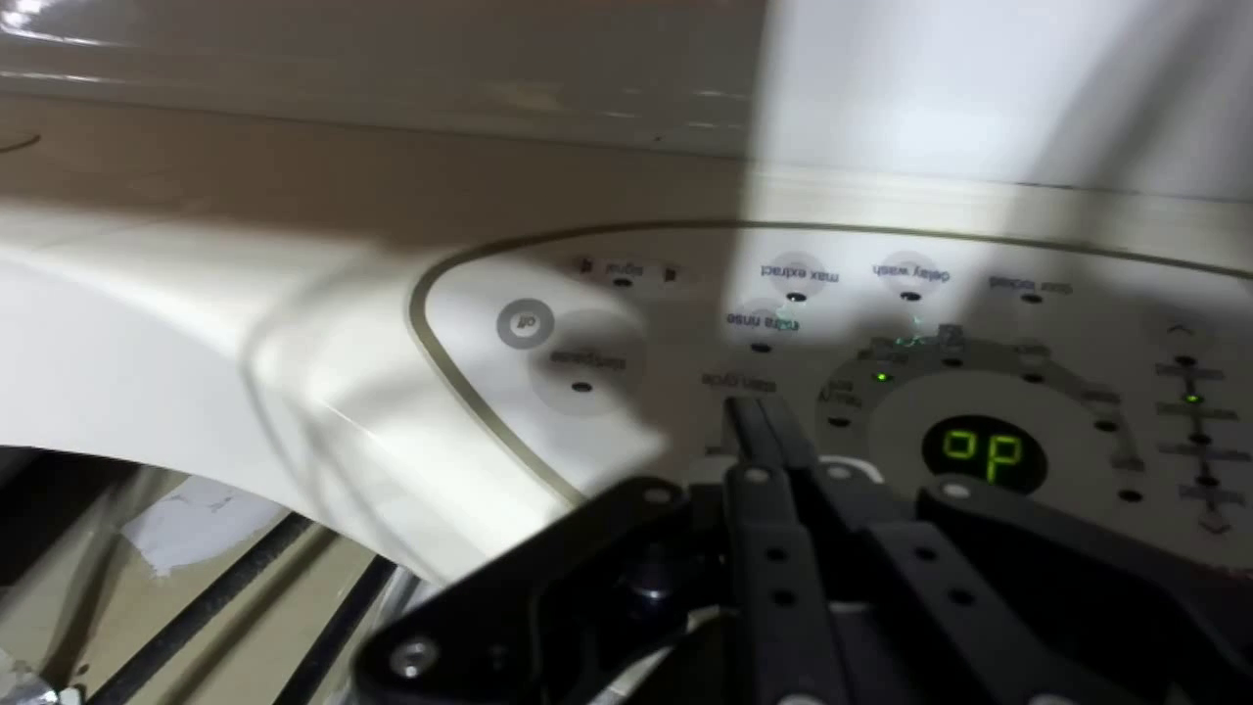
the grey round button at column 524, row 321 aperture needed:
1.9 cm.
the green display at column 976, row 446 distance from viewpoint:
20.4 cm.
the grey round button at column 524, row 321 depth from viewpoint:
23.4 cm.
